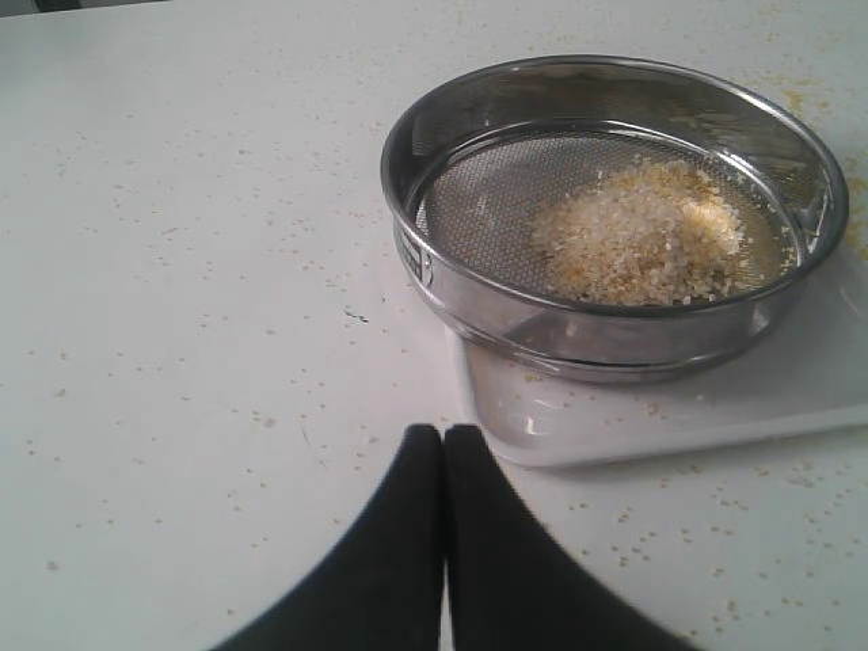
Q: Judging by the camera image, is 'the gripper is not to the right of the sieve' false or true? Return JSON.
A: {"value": "true"}
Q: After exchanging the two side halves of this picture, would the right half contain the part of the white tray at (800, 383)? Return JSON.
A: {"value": "no"}
